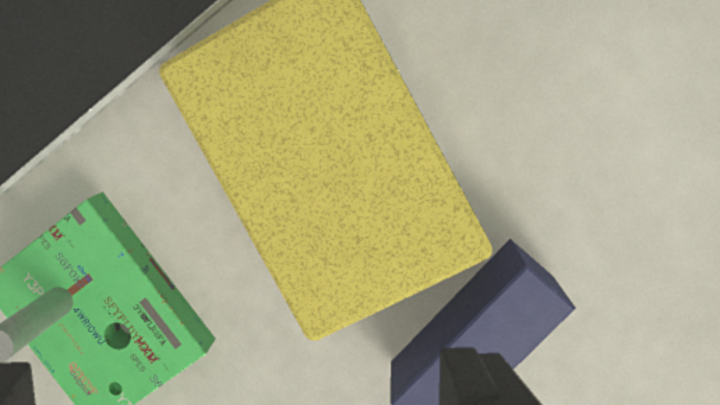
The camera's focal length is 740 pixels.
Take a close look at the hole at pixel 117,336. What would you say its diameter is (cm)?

1 centimeter

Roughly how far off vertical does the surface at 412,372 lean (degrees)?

1 degree

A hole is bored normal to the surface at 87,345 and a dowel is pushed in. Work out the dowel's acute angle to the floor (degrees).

90 degrees

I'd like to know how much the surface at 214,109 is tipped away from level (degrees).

0 degrees

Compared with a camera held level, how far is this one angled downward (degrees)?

79 degrees

